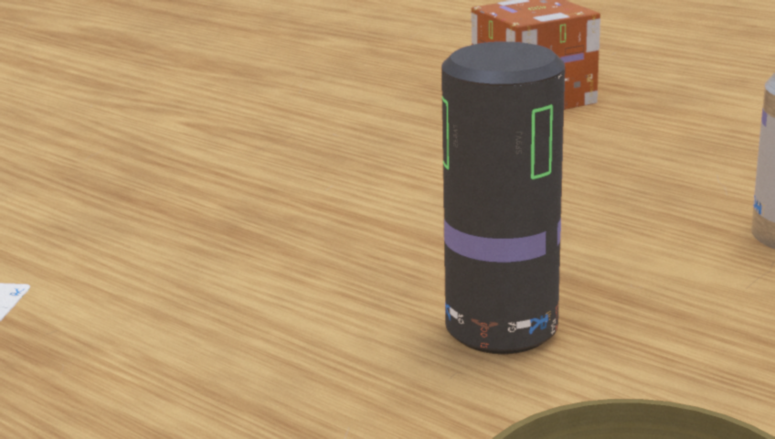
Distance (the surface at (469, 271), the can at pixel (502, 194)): 0.04 m
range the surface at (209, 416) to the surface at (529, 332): 0.15 m
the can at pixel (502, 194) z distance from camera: 0.53 m
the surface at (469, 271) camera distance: 0.55 m
